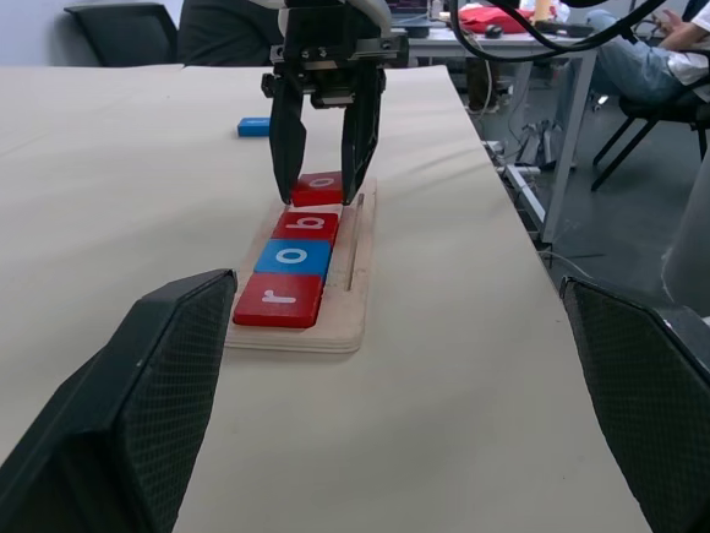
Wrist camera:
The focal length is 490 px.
is the blue block @ 254,126 more distant from the lens than the spot at pixel 602,355
yes
what is distance of the spot at pixel 421,183 to the camera
In millimeters, please. Leave out the unit.
325
distance camera the spot at pixel 414,222
In millimeters, please. Leave out the unit.
271
What's the straight distance from the spot at pixel 602,355 over to the blue block @ 254,126? In millimeters, please. Leave out the unit.
363
How far into the scene is the spot at pixel 306,379, counting from the camera? In millimeters, please. Leave out the unit.
172
Along the viewing direction, how far away is the spot at pixel 236,520? In millimeters, please. Leave out the unit.
107
